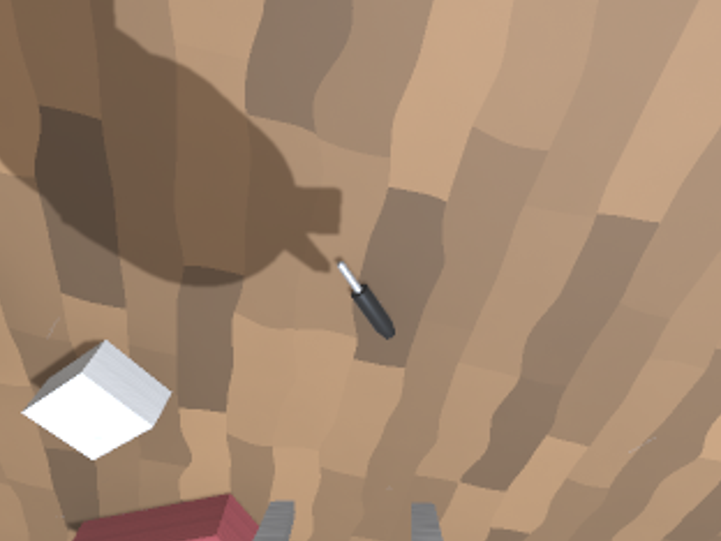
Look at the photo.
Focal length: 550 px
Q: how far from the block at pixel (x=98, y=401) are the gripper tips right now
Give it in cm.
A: Looks like 20.2 centimeters.
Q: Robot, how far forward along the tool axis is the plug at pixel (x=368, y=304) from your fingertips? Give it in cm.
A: 12.5 centimeters.
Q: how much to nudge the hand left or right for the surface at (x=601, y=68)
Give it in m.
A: 0.091 meters right, approximately.
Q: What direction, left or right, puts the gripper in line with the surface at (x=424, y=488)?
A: Should be right.
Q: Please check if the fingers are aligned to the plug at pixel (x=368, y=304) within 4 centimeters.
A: yes
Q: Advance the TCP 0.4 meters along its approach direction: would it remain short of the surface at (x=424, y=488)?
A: no
